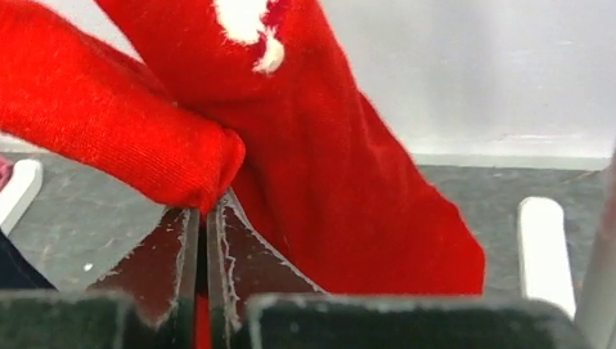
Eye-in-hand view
Does the surface at (401, 320) appear closer to the camera than the red sock located at (53, 94) in this picture? True or false?

true

